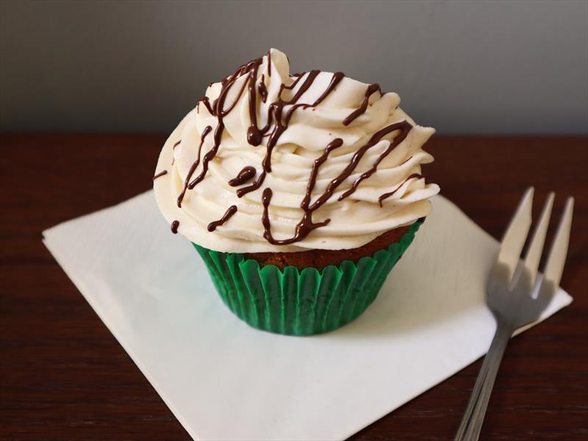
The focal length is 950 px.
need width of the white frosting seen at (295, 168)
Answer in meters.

0.087

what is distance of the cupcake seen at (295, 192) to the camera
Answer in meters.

0.291

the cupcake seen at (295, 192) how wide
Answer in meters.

0.085

